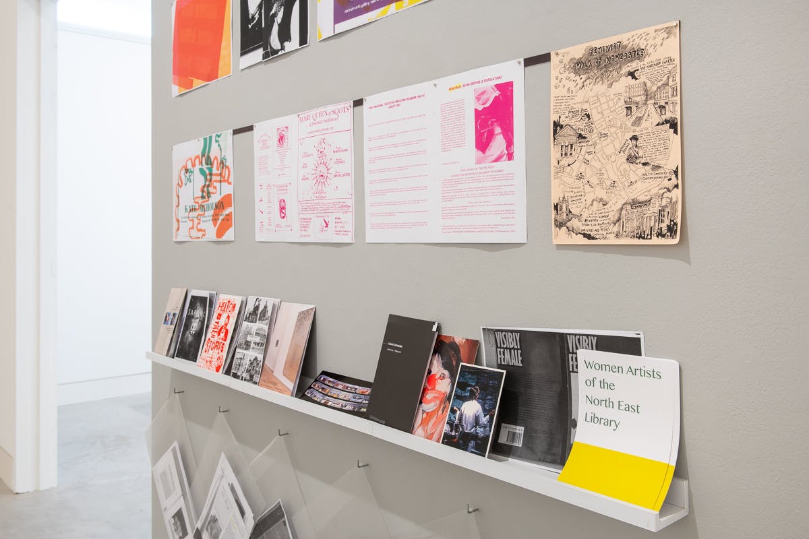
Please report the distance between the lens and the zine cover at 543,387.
Close to 1.66 meters.

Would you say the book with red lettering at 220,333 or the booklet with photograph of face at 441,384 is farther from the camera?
The book with red lettering, by depth.

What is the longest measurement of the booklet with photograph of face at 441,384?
Best guess, 0.23 meters.

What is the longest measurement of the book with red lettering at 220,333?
Probably 0.22 meters.

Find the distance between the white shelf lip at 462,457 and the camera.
Roughly 1.69 meters from the viewpoint.

